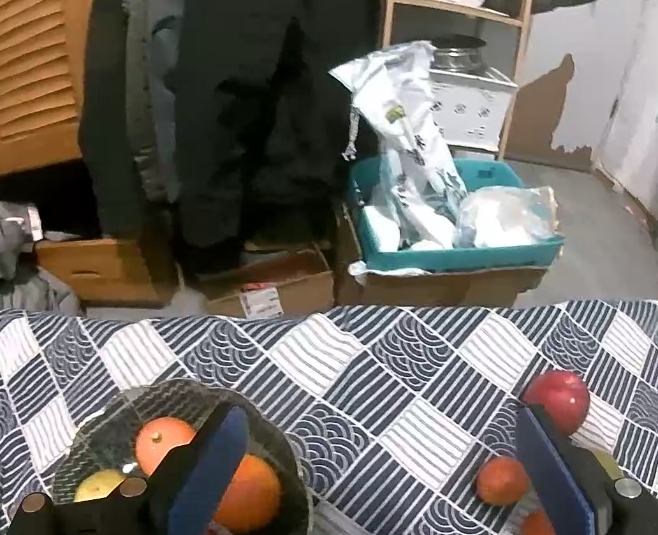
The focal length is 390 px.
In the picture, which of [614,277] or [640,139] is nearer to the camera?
[614,277]

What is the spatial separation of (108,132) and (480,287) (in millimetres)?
676

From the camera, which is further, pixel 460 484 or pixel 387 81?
pixel 387 81

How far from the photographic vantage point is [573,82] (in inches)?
54.01

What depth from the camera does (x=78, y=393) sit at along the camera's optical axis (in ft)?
1.172

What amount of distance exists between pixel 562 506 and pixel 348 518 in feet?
0.836

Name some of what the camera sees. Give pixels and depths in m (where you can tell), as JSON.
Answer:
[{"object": "glass bowl", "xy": [290, 457]}, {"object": "yellow fruit", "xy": [99, 486], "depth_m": 0.245}]

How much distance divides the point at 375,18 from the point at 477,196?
1.310ft

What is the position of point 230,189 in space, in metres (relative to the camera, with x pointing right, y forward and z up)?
(-0.157, 0.598, 0.123)

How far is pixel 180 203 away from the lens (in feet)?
1.909

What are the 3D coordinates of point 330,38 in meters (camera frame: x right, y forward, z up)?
(-0.008, 0.529, 0.352)

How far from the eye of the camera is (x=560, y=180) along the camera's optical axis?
5.131ft

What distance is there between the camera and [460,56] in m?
0.763

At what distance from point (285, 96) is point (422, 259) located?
0.340m

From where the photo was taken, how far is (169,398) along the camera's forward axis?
0.362m

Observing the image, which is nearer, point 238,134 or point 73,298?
point 238,134

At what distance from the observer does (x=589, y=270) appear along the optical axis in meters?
1.112

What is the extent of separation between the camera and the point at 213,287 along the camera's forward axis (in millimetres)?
841
